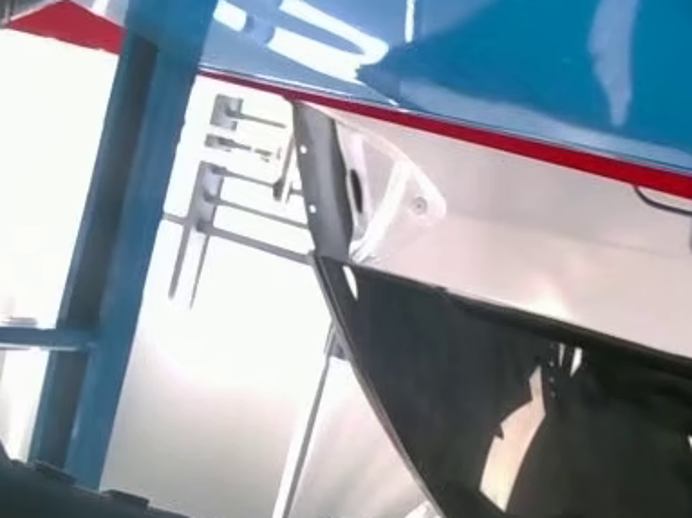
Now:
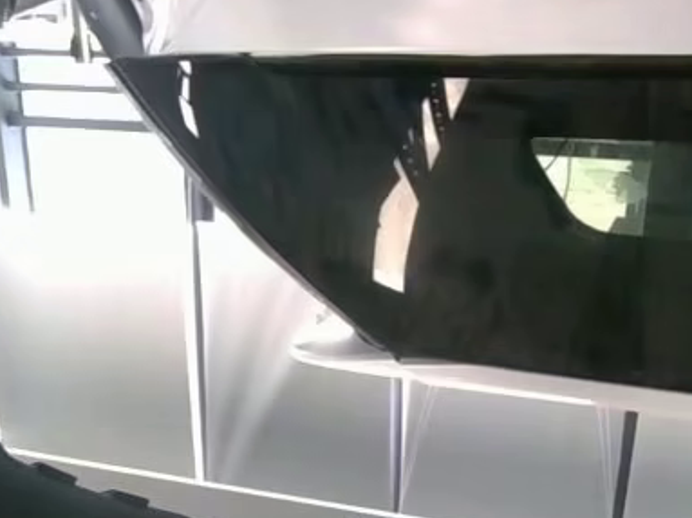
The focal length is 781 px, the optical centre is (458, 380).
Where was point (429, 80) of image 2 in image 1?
[609, 355]
